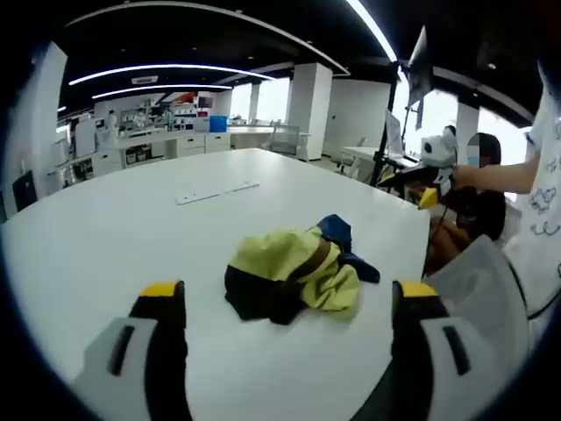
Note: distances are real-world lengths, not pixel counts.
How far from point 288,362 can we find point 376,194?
2.338 ft

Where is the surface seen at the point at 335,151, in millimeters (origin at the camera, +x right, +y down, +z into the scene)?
(1382, -1551, 5054)

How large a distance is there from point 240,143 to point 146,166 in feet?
7.512

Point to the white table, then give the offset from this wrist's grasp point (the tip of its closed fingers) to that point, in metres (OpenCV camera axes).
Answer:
(131,228), offset (-0.380, 0.007, 0.208)

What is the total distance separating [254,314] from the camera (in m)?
0.222

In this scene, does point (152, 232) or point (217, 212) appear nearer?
point (152, 232)

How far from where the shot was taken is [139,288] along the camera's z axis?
0.209 metres

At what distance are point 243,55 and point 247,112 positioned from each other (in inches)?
102.54

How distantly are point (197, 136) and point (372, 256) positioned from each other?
7.956 ft

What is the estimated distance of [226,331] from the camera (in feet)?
0.631

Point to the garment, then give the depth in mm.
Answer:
(294, 276), 240 mm

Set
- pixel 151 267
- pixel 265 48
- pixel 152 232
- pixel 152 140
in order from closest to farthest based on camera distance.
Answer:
pixel 151 267, pixel 152 232, pixel 152 140, pixel 265 48

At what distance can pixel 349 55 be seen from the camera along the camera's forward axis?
9.823ft

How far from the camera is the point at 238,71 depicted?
173.53 inches

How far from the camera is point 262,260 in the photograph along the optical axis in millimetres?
259

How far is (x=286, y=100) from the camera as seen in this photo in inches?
199.78

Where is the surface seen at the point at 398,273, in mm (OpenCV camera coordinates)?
(229, 141, 313)

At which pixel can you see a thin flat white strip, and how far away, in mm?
(216, 190), 569 mm

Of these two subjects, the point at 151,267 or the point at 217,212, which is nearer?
the point at 151,267

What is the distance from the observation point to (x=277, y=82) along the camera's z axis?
200.97 inches
